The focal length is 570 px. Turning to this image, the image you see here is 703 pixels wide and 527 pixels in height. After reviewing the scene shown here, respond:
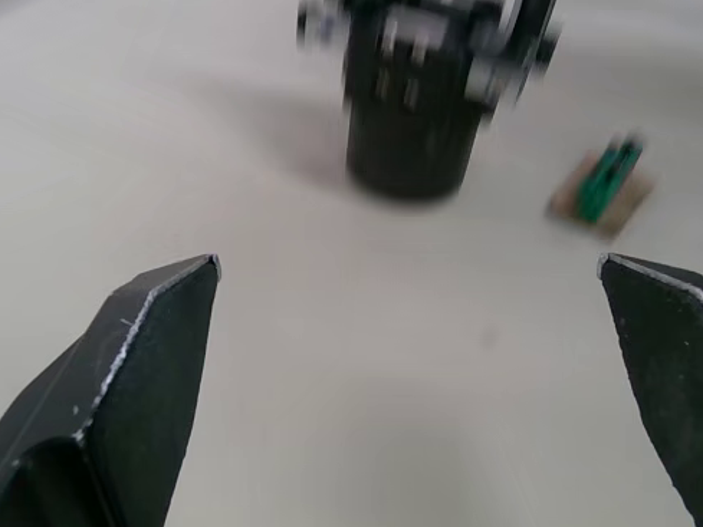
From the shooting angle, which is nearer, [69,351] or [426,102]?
[69,351]

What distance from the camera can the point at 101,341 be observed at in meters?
0.068

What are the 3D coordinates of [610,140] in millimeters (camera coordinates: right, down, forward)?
(117, -56, 252)

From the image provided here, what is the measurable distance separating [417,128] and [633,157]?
0.099m

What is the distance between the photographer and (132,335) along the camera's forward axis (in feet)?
0.224

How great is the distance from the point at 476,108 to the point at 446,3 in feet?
0.127

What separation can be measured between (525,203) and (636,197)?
0.153ft

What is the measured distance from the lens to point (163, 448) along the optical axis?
0.247 feet

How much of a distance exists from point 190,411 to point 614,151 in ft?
0.657

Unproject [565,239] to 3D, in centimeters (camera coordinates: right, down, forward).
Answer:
(7.8, -0.9, 20.5)

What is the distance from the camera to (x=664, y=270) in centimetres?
8.4

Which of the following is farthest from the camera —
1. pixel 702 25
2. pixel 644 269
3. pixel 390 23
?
pixel 702 25

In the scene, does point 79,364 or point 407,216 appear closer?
point 79,364

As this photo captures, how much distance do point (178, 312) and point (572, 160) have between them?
204mm

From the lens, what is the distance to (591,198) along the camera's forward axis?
0.205 metres

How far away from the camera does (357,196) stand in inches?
8.33

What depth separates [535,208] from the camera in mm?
216

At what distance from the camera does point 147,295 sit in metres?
0.075

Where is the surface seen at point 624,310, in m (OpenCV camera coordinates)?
(0.044, 0.008, 0.091)

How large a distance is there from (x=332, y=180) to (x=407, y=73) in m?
0.060

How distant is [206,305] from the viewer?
0.094 m

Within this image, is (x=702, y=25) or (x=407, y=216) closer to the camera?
(x=407, y=216)

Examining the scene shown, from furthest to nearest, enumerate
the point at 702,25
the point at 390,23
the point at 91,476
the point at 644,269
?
the point at 702,25 → the point at 390,23 → the point at 644,269 → the point at 91,476
